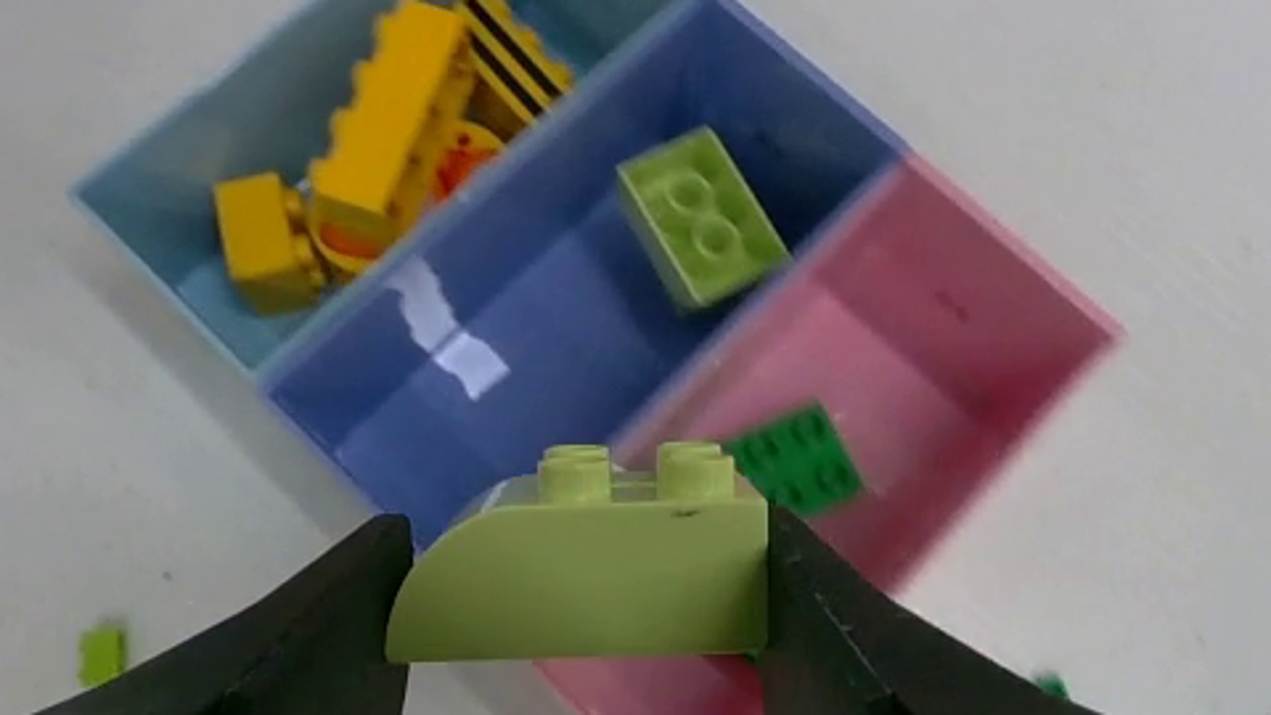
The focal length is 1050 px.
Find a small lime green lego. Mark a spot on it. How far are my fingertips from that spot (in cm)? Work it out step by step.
Where the fingertips would meet: at (585, 535), depth ≈ 14.9 cm
Small lime green lego: at (583, 557), depth ≈ 12.8 cm
Forward = object depth - fingertip depth = 12.8 - 14.9 = -2.1 cm
Right of the fingertips ≈ 0.1 cm
Down from the fingertips ≈ 0.0 cm
Distance = √(forward² + right² + down²) = √((-2.1)² + 0.1² + 0.0²) = 2.1 cm
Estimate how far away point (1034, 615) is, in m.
0.323
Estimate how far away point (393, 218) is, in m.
0.285
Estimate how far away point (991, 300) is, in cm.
29.4
